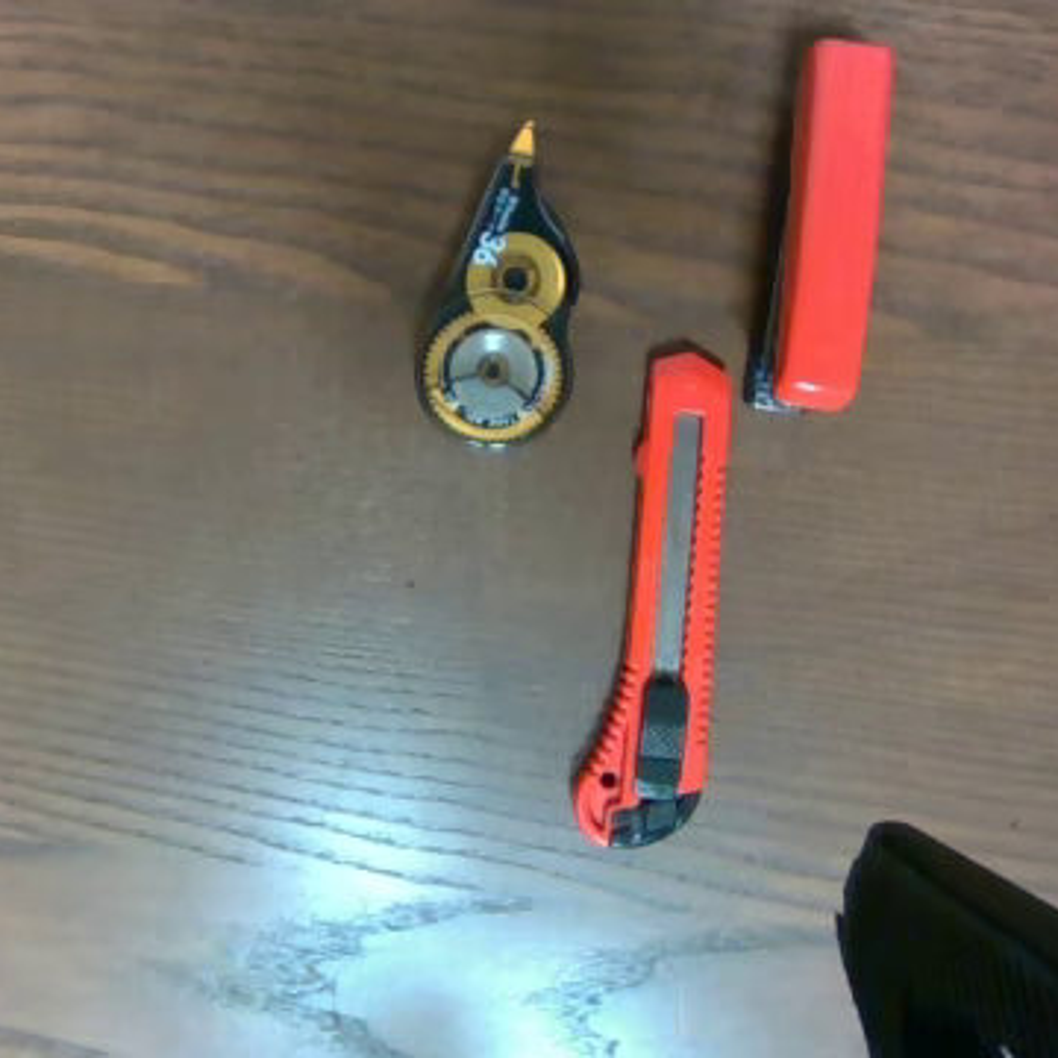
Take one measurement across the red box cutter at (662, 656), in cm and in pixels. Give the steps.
Real span: about 14.4 cm
Edge pixels: (629, 843), (715, 366)
Span in the image = sqrt((715 - 629)^2 + (843 - 366)^2) = 485 px
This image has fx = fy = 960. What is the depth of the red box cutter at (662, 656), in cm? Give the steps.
Distance = focal length * real span / span in the image = 960 * 14.4 / 485 = 28.5 cm
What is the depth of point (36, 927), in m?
0.308
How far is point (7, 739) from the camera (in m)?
0.308
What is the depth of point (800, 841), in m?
0.291
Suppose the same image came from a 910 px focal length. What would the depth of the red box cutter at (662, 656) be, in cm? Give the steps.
Distance = focal length * real span / span in the image = 910 * 14.4 / 485 = 27.0 cm
